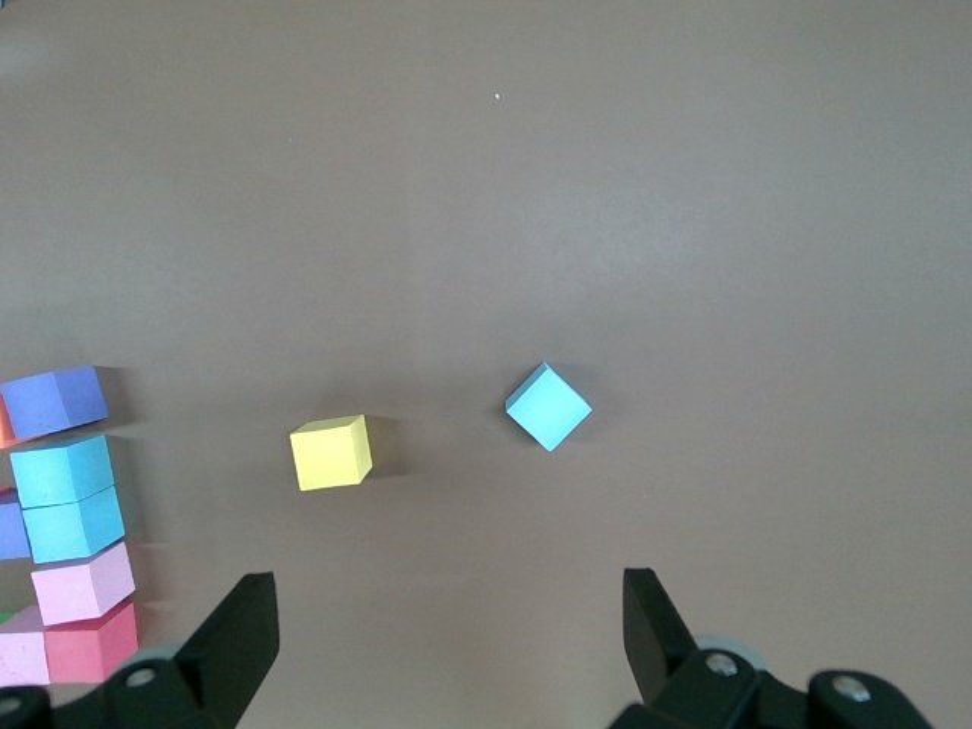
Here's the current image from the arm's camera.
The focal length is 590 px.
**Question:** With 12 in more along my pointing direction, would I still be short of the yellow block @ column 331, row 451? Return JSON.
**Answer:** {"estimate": true}

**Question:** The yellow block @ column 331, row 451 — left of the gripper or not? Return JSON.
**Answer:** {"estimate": true}

